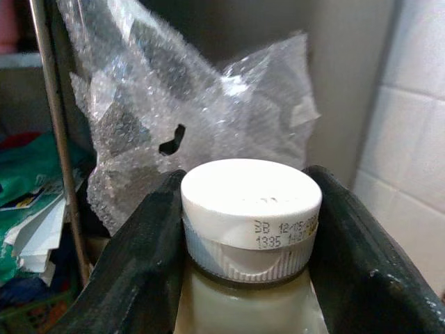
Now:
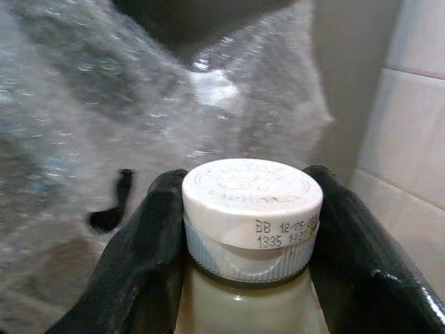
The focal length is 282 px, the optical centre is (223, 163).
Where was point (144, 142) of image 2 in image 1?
[192, 112]
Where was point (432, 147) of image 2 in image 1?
[420, 151]
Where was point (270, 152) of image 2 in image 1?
[270, 131]
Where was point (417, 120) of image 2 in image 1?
[408, 129]
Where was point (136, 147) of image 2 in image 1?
[188, 113]
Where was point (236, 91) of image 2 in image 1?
[247, 89]
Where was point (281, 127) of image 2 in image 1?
[279, 116]
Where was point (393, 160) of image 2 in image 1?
[389, 163]
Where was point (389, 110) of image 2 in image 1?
[386, 121]
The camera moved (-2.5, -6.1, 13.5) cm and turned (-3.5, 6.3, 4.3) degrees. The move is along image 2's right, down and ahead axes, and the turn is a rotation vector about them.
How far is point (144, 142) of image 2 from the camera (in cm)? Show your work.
In image 1: (192, 112)
Lens distortion: small
Corrected for the turn = (192, 112) rotated by (3.5, -6.3, -4.3) degrees = (155, 97)
Shift in y = 97 - 142 = -45 px
Pixels from centre = 97 - 163 = -66 px
Depth = (focal length * move down - pixels from centre * move ahead) / shift = (282 * (-6.1) - (-66) * 13.5) / (-45) = (-1720.2 - (-891)) / (-45) = -829.2 / (-45) = 18.4 cm
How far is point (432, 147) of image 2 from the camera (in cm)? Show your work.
In image 1: (420, 151)
Lens distortion: small
Corrected for the turn = (420, 151) rotated by (3.5, -6.3, -4.3) degrees = (376, 122)
Shift in x = 376 - 432 = -56 px
Pixels from centre = 376 - 223 = 153 px
Depth = (focal length * move right - pixels from centre * move ahead) / shift = (282 * (-2.5) - 153 * 13.5) / (-56) = (-705 - 2065.5) / (-56) = -2770.5 / (-56) = 49.5 cm
